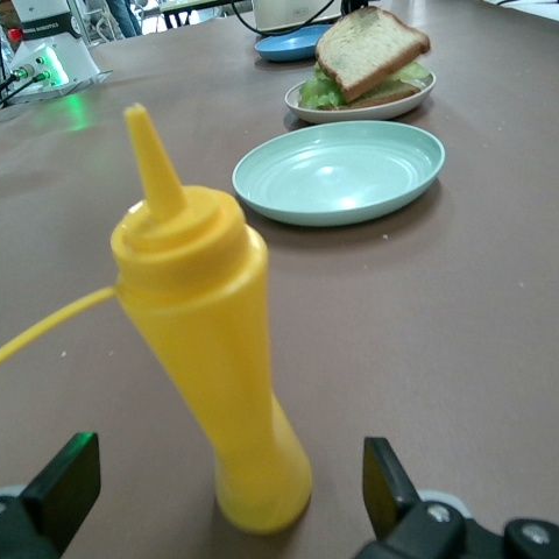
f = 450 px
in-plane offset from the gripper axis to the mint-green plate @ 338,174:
Right: 87 mm, up: 132 mm
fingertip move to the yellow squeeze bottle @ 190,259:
Left: 6 mm, up: 72 mm, back: 56 mm
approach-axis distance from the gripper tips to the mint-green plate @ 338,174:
301 mm
